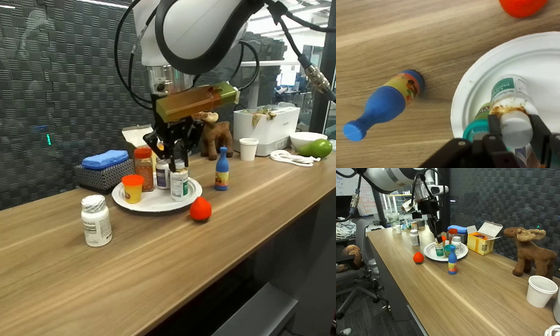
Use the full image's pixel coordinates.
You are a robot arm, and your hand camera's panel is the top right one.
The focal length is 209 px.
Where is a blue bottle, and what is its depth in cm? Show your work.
Position in the image: (385, 102)
Endpoints: (373, 92), (393, 118)
Size in the image = √((393 - 373)² + (118 - 92)²) = 33 px
Physical size ≈ 3.2 cm
Depth = focal length × physical size / size in the image = 209 × 3.2 / 33 = 20.3 cm
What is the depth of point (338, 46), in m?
0.26
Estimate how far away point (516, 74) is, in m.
0.23
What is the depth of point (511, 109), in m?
0.17
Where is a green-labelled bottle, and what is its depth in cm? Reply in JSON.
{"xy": [504, 87], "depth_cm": 19.7}
